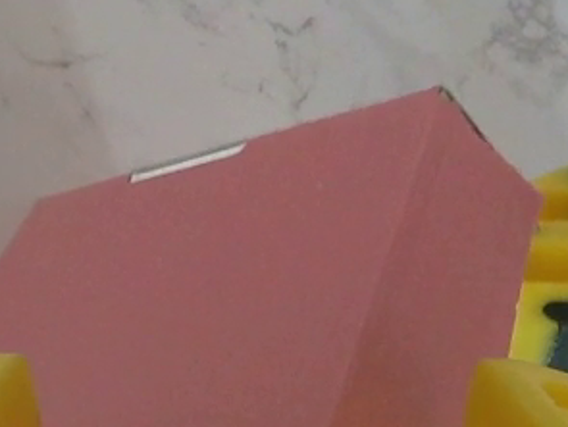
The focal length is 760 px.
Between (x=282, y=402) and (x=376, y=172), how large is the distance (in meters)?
0.040

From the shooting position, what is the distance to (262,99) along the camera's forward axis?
11.18 inches

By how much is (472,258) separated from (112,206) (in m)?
0.088

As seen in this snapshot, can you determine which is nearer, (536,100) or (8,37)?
(8,37)

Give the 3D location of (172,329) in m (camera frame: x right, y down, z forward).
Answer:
(-0.019, 0.020, 0.130)

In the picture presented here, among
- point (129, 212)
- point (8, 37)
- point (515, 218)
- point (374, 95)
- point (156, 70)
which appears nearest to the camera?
point (515, 218)

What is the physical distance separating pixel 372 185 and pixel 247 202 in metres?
0.029

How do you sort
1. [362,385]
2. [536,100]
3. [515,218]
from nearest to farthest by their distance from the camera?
[362,385] → [515,218] → [536,100]

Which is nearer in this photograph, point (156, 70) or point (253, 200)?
point (253, 200)

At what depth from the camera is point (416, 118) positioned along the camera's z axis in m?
0.125

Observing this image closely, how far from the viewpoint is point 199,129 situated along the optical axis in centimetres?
25.8

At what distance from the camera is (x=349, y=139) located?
5.24 inches

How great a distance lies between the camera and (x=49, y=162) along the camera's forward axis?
0.696 feet

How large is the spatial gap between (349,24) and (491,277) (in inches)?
9.05

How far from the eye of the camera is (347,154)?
0.131 meters

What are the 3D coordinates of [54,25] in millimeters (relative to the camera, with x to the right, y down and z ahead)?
(-69, -56, 220)

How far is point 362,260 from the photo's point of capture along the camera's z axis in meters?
0.111

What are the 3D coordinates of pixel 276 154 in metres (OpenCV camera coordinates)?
(-0.002, -0.011, 0.145)

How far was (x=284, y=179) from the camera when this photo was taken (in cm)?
13.8

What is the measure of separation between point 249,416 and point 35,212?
11.9 centimetres

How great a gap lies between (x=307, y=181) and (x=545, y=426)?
6.7 centimetres

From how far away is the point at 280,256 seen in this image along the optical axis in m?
0.124
